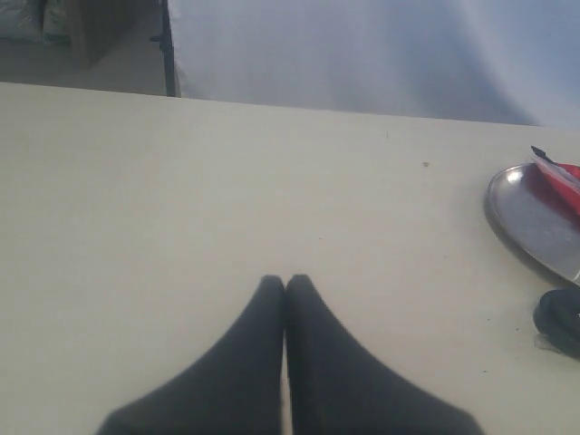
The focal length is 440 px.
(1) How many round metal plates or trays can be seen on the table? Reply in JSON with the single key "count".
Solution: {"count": 1}
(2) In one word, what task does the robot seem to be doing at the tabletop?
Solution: Manipulation
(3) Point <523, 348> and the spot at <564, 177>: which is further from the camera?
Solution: The spot at <564, 177>
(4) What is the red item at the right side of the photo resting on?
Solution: A round silver metal plate
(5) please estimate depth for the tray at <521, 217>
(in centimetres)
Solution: Approx. 46.8 centimetres
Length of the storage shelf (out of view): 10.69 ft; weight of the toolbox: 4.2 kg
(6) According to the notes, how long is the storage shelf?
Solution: The storage shelf is 10.69 ft long.
